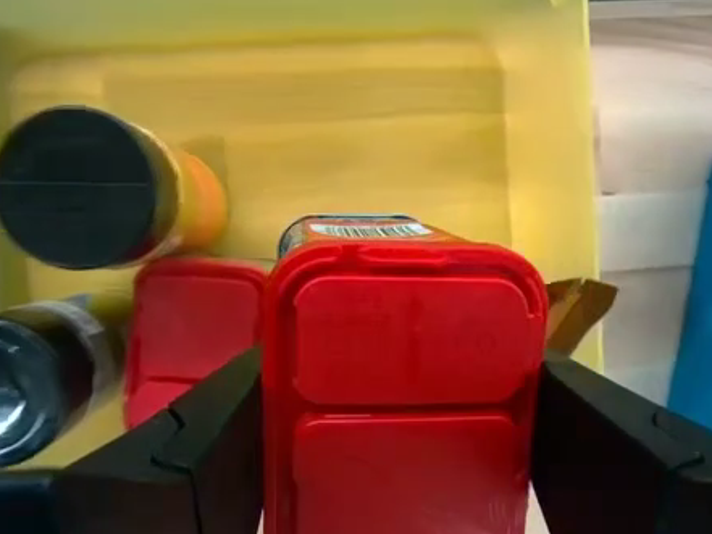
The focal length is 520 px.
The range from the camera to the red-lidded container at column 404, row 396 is 8 centimeters.
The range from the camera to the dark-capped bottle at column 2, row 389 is 15 centimeters.
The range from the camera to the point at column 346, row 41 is 25 centimeters.
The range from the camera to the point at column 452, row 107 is 26 centimeters.
